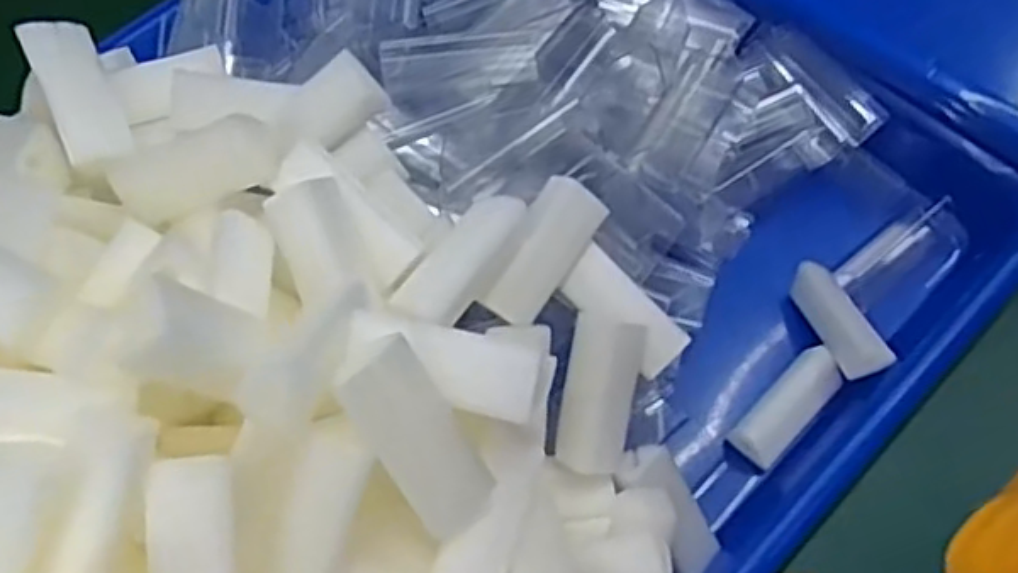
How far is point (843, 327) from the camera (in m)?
0.346
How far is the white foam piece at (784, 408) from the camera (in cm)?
34.6
